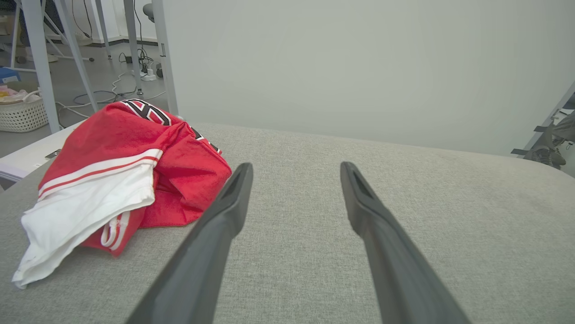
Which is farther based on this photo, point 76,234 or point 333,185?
point 333,185

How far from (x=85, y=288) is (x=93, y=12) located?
3.011m

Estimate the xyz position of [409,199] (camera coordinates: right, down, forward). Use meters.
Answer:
(0.173, 0.063, 0.306)

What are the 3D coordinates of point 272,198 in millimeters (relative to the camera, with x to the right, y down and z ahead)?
(-19, 55, 280)

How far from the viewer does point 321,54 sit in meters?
0.583

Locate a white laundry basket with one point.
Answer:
(22, 114)

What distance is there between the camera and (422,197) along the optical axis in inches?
12.33

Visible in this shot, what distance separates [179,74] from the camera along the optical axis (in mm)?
633

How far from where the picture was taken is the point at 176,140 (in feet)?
0.813

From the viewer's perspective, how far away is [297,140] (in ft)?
1.389

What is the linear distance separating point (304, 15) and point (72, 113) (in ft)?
4.367

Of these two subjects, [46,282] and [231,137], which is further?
[231,137]

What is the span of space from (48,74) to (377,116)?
1.189 m

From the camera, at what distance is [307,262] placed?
0.216m

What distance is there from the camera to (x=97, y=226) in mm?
178

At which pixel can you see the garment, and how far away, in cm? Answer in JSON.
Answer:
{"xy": [121, 179], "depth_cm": 21.2}

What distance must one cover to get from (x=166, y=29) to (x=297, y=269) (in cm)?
65.4

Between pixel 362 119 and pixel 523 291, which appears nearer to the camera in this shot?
pixel 523 291

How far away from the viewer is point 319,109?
2.204 ft
